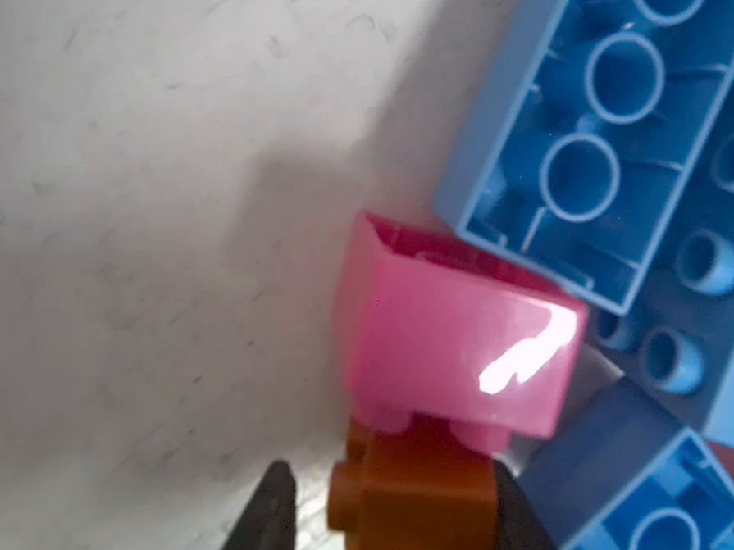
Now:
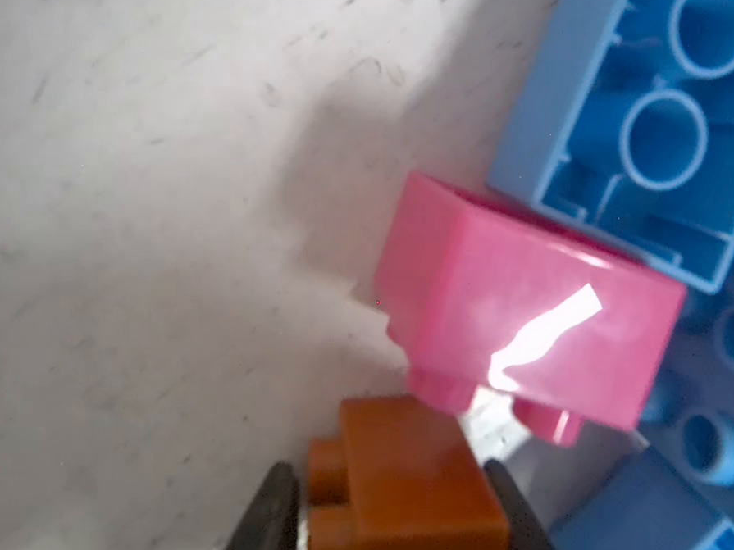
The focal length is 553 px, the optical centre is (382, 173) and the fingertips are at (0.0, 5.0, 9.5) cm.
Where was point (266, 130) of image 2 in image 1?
[270, 78]
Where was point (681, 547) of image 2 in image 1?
[646, 456]
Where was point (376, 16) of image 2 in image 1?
out of view
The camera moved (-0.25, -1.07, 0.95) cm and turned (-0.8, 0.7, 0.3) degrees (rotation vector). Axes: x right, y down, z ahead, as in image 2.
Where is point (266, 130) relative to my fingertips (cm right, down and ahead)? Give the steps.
In image 1: (270, 78)
Lens distortion: small
With the camera's turn undone = (270, 78) rotated by (0.8, -0.7, -0.3) degrees = (262, 70)
Disparity in y = 70 - 130 = -60 px
Pixels from centre = 70 - 173 = -103 px
Depth = (focal length * move down - pixels from centre * move ahead) / disparity = (553 * (-1.07) - (-103) * 0.95) / (-60) = (-591.71 - (-97.85)) / (-60) = -493.86 / (-60) = 8.2 cm
Right of the camera = (x - centre x) * depth / focal length = (266 - 382) * 8.2 / 553 = -1.7 cm
Down from the camera = (y - centre y) * depth / focal length = (130 - 173) * 8.2 / 553 = -0.6 cm
From the fingertips = (right, down, depth) - fingertips = (-1.7, -0.6, 8.2) - (0.0, 5.0, 9.5) = (-1.7, -5.6, -1.3) cm
Between the fingers? no
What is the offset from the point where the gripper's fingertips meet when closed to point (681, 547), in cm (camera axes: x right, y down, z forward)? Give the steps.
In image 1: (646, 456)
Lens distortion: small
With the camera's turn undone = (646, 456) rotated by (0.8, -0.7, -0.3) degrees = (637, 443)
Disparity in y = 443 - 547 = -104 px
Pixels from centre = 443 - 173 = 270 px
Depth = (focal length * move down - pixels from centre * move ahead) / disparity = (553 * (-1.07) - 270 * 0.95) / (-104) = (-591.71 - 256.5) / (-104) = -848.21 / (-104) = 8.2 cm
Right of the camera ~ 4.4 cm
Down from the camera ~ 5.2 cm
From the fingertips = (right, down, depth) - fingertips = (4.4, 5.2, 8.2) - (0.0, 5.0, 9.5) = (4.4, 0.2, -1.3) cm
Between the fingers? maybe
